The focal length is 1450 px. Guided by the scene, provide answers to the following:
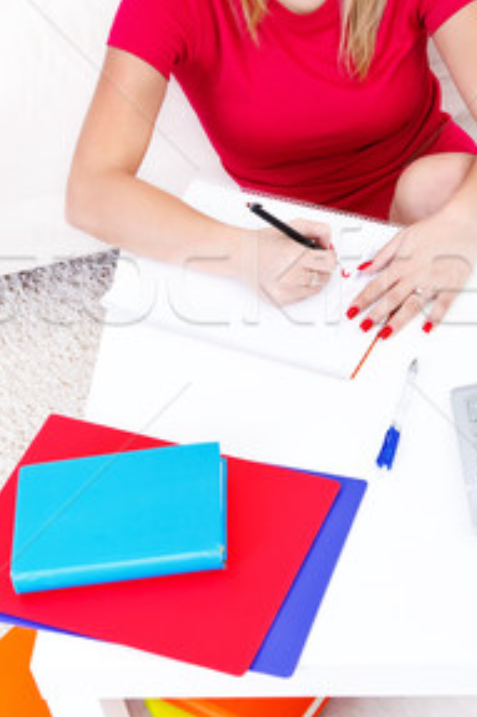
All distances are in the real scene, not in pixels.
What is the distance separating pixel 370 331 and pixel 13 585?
0.40 metres

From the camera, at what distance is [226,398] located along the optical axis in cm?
132

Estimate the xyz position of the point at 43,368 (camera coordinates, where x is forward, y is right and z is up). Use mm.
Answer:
(1980, -264, -13)

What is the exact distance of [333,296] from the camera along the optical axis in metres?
1.36

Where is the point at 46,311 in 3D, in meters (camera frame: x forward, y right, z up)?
(2.06, -0.27, 0.07)

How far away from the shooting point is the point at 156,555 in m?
1.14

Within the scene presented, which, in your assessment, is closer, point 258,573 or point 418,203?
point 258,573

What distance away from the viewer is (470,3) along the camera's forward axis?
156 cm

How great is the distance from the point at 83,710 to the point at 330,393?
13.6 inches

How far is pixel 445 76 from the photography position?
1897 mm

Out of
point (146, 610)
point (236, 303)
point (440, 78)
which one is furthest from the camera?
point (440, 78)

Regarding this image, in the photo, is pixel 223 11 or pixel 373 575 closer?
pixel 373 575

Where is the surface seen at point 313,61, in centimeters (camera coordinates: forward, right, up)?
(159, 8, 33)

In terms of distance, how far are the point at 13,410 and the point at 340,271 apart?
708 mm

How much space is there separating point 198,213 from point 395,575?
461 millimetres

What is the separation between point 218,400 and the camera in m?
1.32

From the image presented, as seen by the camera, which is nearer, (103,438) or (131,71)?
(103,438)

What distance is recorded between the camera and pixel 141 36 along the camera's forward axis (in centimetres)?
152

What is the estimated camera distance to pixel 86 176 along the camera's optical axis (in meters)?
1.53

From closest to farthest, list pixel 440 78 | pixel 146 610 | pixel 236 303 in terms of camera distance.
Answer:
pixel 146 610, pixel 236 303, pixel 440 78

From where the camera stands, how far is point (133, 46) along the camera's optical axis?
1523 millimetres

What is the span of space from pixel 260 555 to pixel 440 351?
27 centimetres

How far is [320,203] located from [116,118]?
32 cm
